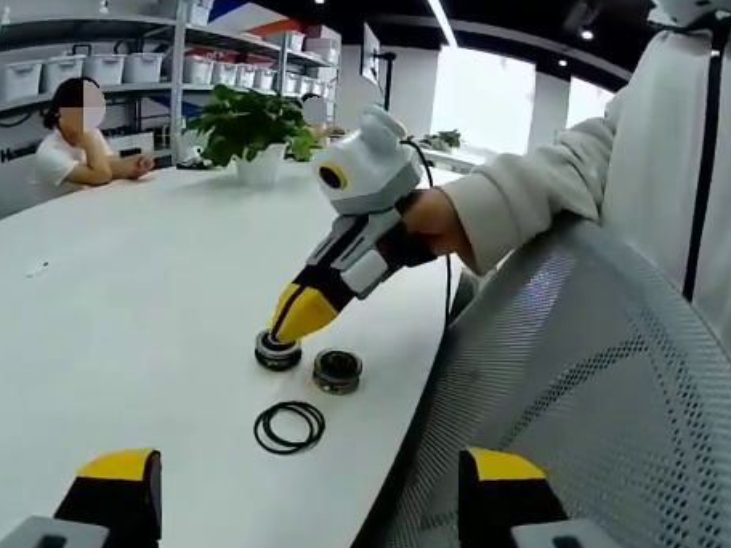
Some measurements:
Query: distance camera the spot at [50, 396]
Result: About 18.8 centimeters from the camera.
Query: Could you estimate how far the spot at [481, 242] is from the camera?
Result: The depth is 29.6 centimeters.
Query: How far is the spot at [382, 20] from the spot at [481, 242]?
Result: Roughly 564.3 centimeters in a straight line.
